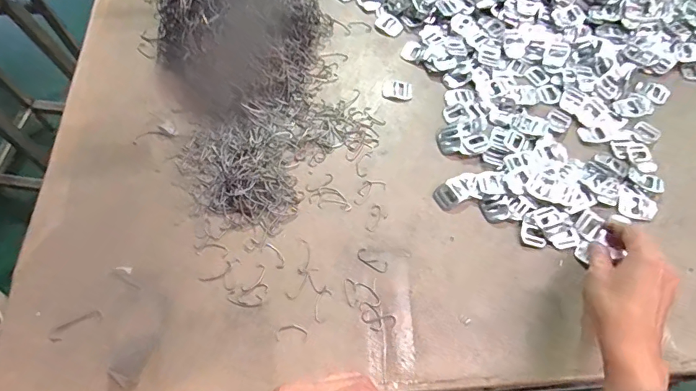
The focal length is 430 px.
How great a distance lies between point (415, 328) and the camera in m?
0.431

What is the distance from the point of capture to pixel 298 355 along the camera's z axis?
1.381 feet

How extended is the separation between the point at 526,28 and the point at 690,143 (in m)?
0.252

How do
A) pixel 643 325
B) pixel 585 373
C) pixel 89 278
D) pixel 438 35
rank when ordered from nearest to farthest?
1. pixel 643 325
2. pixel 585 373
3. pixel 89 278
4. pixel 438 35

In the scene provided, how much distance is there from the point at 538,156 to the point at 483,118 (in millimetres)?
81

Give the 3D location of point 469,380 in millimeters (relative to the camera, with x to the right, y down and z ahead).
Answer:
(115, 175, 408)

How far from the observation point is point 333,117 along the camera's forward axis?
0.552 m

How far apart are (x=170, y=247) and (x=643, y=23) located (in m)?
0.672

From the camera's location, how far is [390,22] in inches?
24.86

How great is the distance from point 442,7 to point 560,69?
18.4 centimetres

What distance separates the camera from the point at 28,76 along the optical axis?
165.6 cm

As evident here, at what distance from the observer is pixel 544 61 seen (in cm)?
58.7

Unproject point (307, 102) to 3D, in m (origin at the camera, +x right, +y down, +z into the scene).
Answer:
(-0.052, -0.121, 0.562)

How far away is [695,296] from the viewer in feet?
1.452

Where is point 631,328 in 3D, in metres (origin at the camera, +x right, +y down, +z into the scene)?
(0.221, 0.103, 0.337)

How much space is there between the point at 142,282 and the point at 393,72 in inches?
15.96

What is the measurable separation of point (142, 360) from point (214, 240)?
13.6 centimetres

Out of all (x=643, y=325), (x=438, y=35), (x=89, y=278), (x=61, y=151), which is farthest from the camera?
(x=438, y=35)

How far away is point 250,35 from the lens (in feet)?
1.780

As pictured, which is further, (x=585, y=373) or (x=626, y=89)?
(x=626, y=89)

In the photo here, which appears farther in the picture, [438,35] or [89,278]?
[438,35]

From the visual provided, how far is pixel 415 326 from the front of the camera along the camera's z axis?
0.431m

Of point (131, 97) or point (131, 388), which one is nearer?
point (131, 388)
